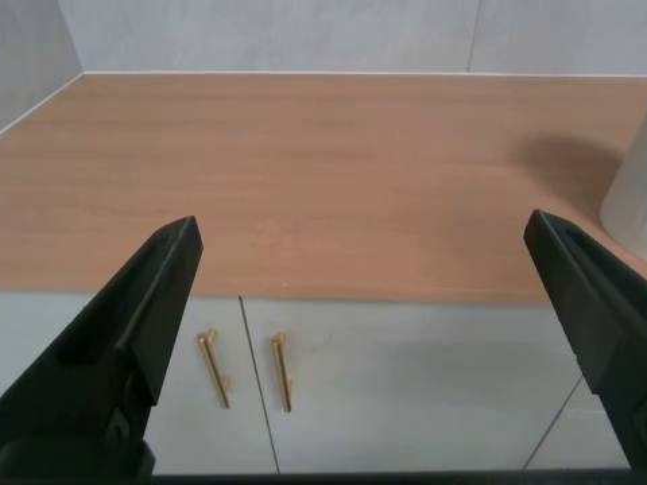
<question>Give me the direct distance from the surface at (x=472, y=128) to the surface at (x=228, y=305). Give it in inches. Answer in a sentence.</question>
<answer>Going straight from the surface at (x=472, y=128) to the surface at (x=228, y=305) covers 20 in.</answer>
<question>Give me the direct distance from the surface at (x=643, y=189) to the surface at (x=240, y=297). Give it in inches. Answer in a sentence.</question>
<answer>Going straight from the surface at (x=643, y=189) to the surface at (x=240, y=297) covers 17 in.</answer>
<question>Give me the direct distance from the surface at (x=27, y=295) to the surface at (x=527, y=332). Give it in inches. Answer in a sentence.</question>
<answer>Going straight from the surface at (x=27, y=295) to the surface at (x=527, y=332) covers 22 in.</answer>
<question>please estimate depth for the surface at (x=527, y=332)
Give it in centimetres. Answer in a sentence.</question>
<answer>The depth of the surface at (x=527, y=332) is 49 cm.</answer>
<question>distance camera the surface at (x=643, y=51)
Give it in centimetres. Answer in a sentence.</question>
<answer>In this image, the depth of the surface at (x=643, y=51) is roughly 87 cm.</answer>
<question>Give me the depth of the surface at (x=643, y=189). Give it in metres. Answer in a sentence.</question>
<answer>The surface at (x=643, y=189) lies at roughly 0.44 m from the camera.</answer>
